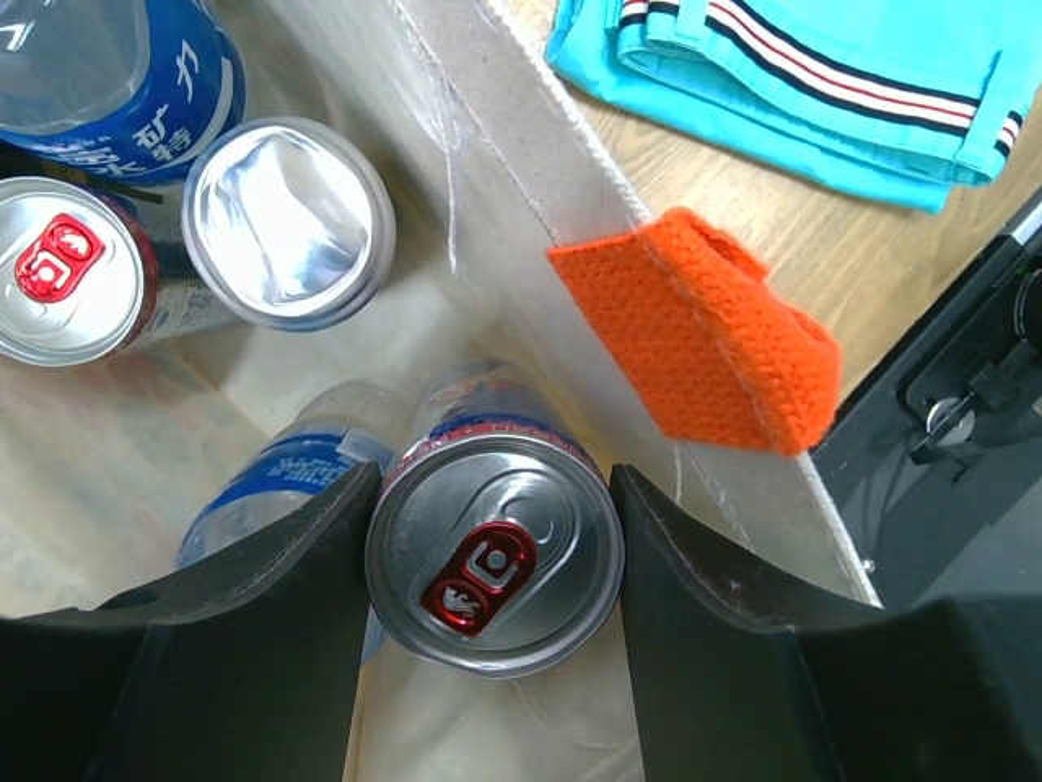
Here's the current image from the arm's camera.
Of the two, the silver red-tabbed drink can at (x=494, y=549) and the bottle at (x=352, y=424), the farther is the bottle.
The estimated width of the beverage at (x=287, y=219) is 53 mm.
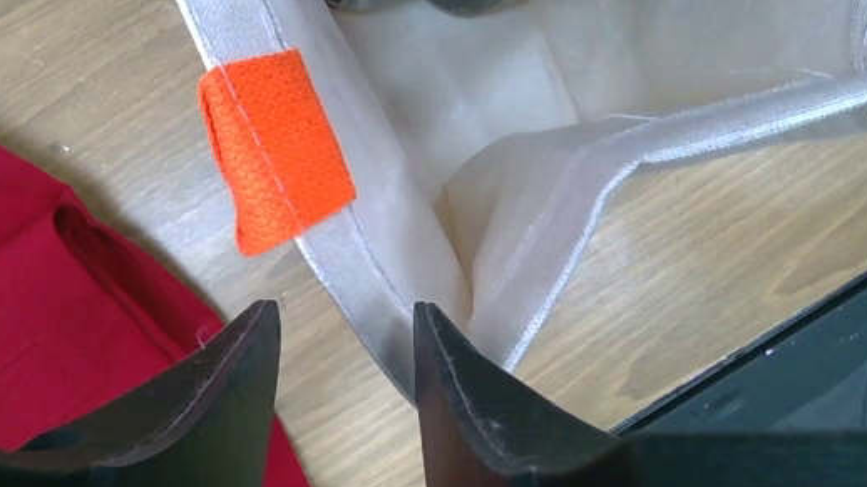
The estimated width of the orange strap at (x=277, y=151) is 26 mm.
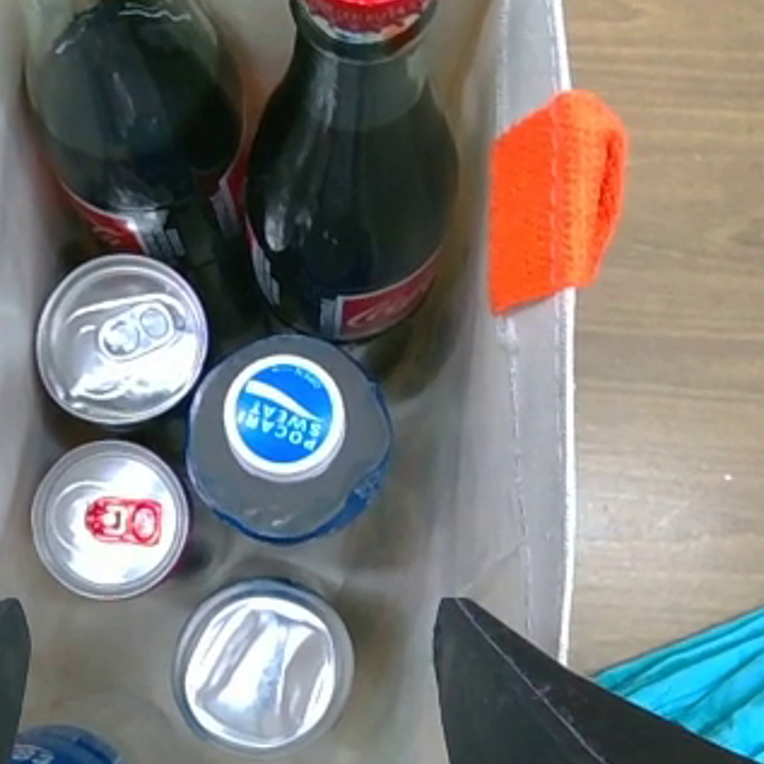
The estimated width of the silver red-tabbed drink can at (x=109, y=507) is 51 mm.
